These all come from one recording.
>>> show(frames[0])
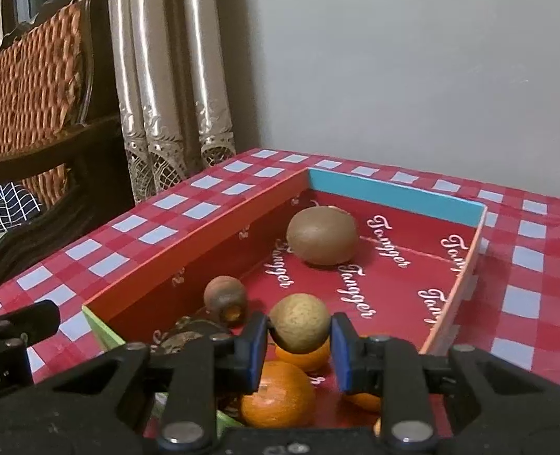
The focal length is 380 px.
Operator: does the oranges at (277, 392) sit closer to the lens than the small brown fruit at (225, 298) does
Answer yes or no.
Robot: Yes.
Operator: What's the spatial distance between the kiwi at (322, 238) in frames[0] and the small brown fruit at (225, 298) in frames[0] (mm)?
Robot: About 90mm.
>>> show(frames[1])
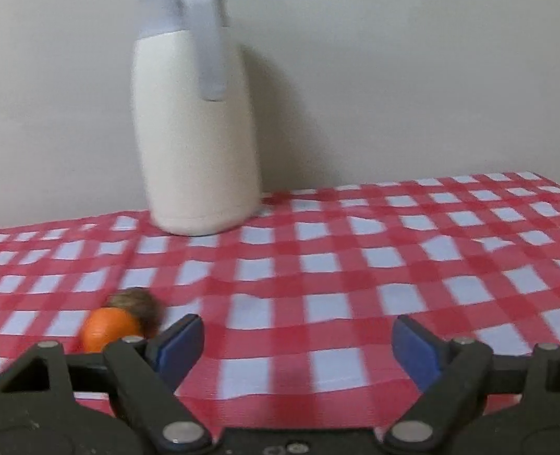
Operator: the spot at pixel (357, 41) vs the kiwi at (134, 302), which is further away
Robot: The spot at pixel (357, 41).
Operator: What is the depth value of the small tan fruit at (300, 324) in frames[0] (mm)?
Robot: About 124mm.
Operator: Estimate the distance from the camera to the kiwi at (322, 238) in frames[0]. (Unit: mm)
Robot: About 294mm.
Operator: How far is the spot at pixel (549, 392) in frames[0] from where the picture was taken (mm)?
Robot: About 58mm.
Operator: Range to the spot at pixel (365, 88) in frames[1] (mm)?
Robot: About 474mm.
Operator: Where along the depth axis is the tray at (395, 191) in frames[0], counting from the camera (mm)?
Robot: About 312mm.
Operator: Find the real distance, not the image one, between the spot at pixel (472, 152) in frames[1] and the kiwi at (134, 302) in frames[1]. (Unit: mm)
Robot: About 481mm.
